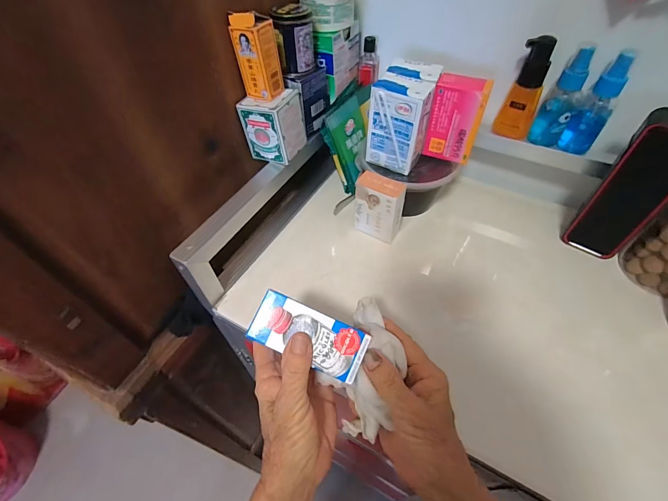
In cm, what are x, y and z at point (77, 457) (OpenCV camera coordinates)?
(-95.0, 76.9, 123.2)

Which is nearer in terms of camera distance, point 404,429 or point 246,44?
point 404,429

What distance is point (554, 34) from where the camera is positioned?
0.387 meters

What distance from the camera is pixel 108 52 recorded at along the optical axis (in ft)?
0.884

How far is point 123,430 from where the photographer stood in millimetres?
1324

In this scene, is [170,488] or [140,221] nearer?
[140,221]

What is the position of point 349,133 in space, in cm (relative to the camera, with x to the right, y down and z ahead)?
(2.3, -17.2, 48.7)

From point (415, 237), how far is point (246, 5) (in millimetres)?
351

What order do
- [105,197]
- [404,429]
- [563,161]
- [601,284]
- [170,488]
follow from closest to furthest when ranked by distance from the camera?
[404,429]
[105,197]
[601,284]
[563,161]
[170,488]

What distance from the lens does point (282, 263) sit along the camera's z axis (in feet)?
1.467

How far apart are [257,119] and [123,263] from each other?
22.1cm

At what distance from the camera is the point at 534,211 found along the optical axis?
19.47 inches

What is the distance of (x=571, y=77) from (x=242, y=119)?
1.302 feet

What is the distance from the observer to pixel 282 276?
43.6 cm

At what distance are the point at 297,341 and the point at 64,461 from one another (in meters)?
1.519

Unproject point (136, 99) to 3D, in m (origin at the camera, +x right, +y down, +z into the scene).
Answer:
(-0.180, -0.138, 0.303)

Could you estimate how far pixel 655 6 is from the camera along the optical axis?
33.4 cm

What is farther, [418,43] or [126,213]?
[418,43]

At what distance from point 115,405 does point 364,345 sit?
32.4cm

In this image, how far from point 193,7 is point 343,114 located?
0.221 metres

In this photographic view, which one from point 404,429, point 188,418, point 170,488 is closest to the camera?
point 404,429

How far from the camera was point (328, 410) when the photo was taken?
11.41 inches

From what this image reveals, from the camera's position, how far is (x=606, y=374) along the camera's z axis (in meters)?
0.355
